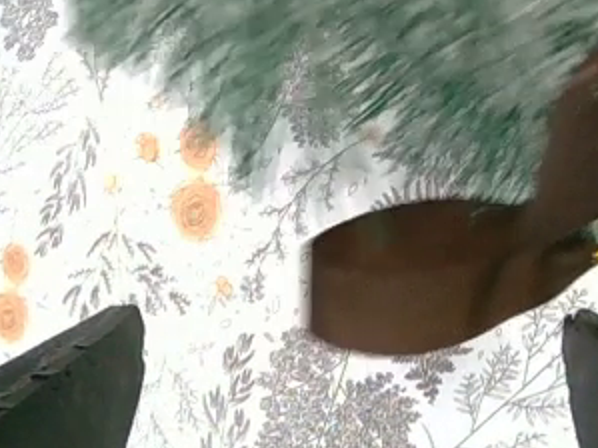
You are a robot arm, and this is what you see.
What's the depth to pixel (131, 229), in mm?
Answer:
530 millimetres
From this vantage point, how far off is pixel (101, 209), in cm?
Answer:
54.1 centimetres
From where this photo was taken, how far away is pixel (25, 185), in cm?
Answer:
57.1 centimetres
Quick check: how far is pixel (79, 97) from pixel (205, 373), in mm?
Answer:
207 millimetres
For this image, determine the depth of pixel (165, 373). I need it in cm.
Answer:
52.3 centimetres
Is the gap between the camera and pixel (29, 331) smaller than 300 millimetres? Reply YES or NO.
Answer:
NO
